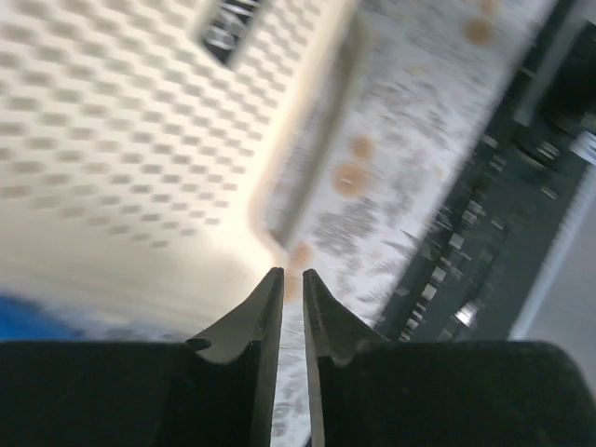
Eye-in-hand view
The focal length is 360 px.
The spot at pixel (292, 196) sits 417 mm from the camera.
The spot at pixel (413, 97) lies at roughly 442 mm from the camera.
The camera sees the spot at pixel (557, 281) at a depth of 447 mm.
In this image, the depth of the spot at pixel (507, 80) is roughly 459 mm.
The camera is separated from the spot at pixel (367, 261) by 423 mm.
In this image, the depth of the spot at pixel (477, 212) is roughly 442 mm.
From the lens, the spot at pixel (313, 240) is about 417 mm away.
